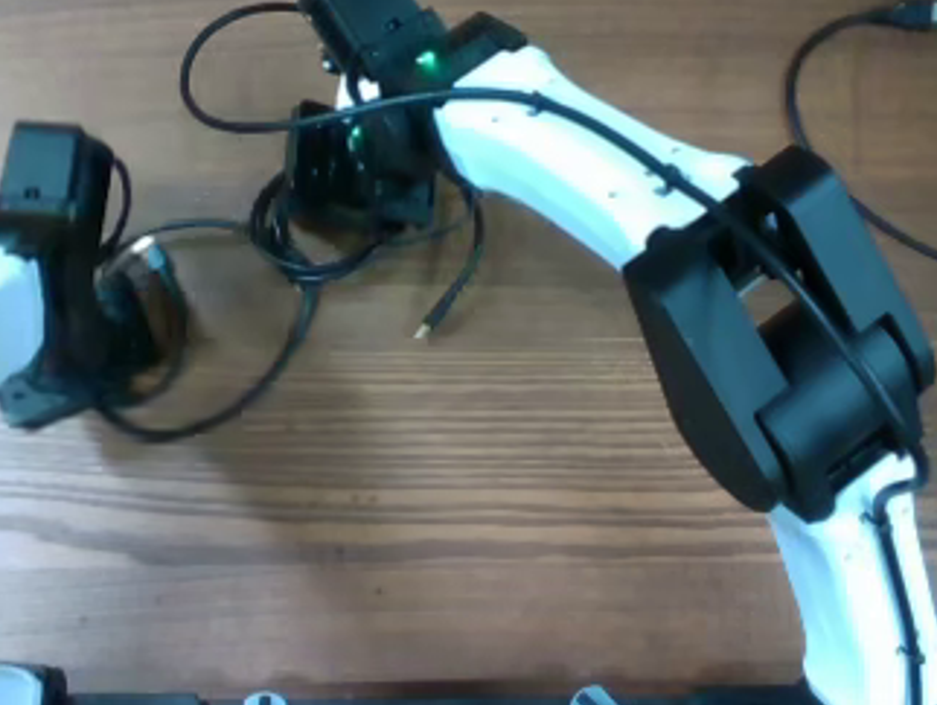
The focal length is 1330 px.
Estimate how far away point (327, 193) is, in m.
0.832
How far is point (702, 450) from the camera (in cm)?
56.5
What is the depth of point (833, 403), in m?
0.528
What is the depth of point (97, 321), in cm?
76.4
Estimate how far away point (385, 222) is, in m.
0.854
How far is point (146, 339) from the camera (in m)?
0.816
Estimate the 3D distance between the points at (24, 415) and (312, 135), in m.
0.246
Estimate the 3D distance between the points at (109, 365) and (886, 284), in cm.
46.3
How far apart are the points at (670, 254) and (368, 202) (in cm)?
34.7
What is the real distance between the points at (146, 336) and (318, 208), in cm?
13.3
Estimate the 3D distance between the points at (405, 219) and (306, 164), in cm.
7.5
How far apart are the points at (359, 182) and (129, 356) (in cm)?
17.7
